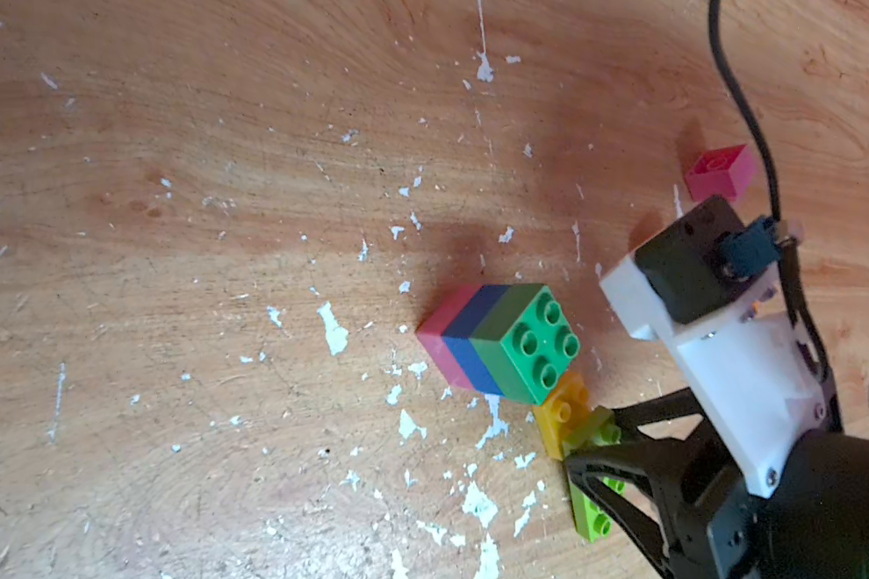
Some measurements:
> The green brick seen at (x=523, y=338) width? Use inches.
The green brick seen at (x=523, y=338) has a width of 1.4 in.
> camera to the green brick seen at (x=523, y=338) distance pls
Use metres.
The depth of the green brick seen at (x=523, y=338) is 0.217 m.
